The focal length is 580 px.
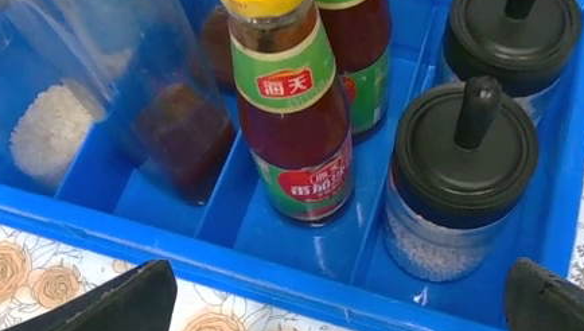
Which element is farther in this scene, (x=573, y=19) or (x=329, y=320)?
(x=329, y=320)

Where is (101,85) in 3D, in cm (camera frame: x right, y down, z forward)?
(-7.8, -3.3, 25.1)

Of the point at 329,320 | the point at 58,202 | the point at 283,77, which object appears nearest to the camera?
the point at 283,77

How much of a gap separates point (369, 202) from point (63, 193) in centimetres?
17.2

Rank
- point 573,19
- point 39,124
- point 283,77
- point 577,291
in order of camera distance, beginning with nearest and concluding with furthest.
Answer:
point 577,291, point 283,77, point 573,19, point 39,124

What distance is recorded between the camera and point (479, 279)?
1.062ft

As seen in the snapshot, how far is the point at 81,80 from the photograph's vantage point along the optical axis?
0.255 meters

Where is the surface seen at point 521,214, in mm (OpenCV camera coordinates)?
(129, 28, 316)

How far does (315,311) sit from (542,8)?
187mm

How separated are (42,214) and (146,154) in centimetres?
5.9

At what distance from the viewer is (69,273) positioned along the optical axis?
1.201 ft

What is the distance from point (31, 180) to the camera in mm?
375

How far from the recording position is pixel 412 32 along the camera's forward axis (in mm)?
366

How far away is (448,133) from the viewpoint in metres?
0.243

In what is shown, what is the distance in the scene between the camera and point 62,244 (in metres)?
0.375

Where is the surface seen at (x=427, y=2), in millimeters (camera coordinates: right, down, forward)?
(79, -94, 338)

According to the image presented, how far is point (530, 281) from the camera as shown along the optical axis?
124 millimetres

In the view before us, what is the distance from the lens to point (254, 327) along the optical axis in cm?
33.5

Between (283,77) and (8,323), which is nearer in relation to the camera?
(283,77)

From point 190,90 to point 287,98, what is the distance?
0.247 feet

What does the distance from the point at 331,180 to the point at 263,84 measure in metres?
0.088

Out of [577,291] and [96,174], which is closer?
[577,291]
